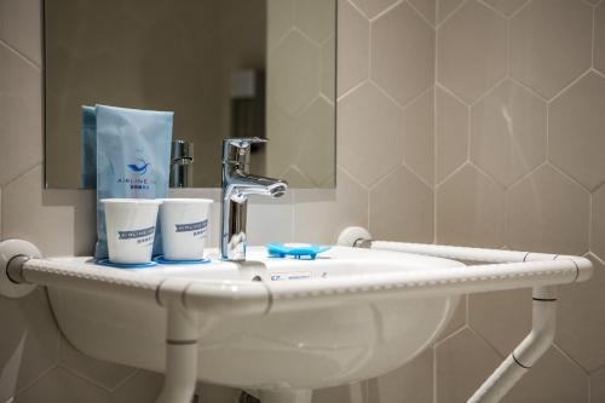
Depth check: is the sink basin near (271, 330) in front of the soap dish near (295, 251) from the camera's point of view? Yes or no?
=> yes
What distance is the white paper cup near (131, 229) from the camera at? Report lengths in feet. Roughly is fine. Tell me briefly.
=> It's 4 ft away.
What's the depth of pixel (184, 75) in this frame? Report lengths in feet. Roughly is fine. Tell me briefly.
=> Its depth is about 5 ft.
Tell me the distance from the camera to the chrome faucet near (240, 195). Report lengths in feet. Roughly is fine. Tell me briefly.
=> 5 ft, roughly.
